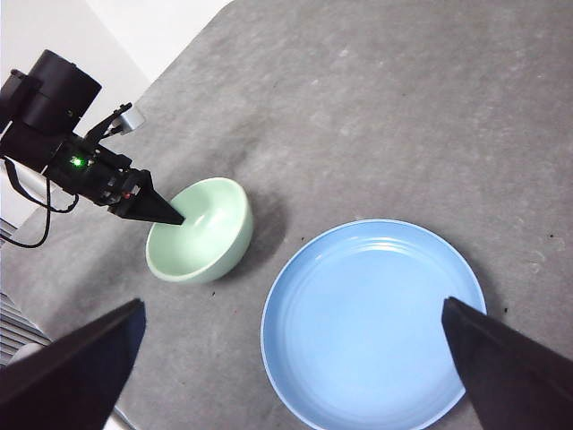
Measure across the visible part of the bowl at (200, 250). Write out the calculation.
Actual size ~ 13.3 cm
Edges: (167, 280), (239, 185)
Size in the image = sqrt((239 - 167)**2 + (280 - 185)**2) = 119 px
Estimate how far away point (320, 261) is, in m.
0.417
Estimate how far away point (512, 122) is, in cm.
43.7
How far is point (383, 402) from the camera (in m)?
0.328
